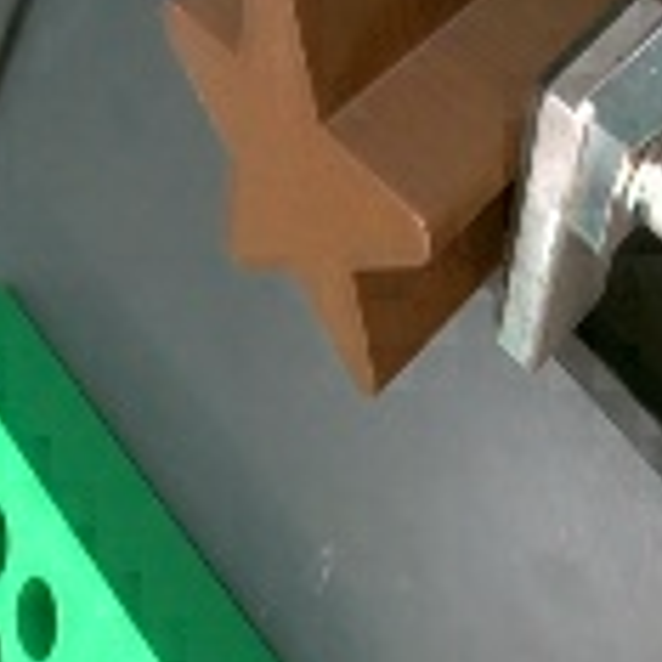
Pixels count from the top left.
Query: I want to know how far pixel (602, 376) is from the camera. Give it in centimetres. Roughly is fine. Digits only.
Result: 20
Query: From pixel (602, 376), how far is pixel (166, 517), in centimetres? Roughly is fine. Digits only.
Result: 19
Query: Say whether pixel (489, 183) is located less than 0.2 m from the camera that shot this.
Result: yes
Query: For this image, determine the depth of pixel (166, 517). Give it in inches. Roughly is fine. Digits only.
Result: 13
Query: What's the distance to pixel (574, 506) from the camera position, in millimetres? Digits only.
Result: 256
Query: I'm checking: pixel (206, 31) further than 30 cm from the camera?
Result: no
